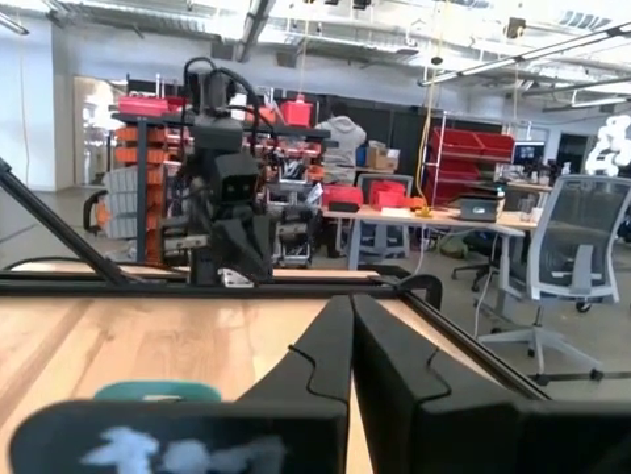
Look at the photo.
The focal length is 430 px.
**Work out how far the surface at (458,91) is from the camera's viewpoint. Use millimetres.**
It's 5255 mm away.

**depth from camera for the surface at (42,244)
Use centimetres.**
The camera is 326.5 cm from the surface at (42,244).

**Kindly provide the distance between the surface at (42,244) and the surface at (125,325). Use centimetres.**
Roughly 326.0 cm.

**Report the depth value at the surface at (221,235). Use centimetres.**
Depth: 46.0 cm.

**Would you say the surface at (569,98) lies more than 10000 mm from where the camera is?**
no

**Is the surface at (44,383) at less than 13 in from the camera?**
no

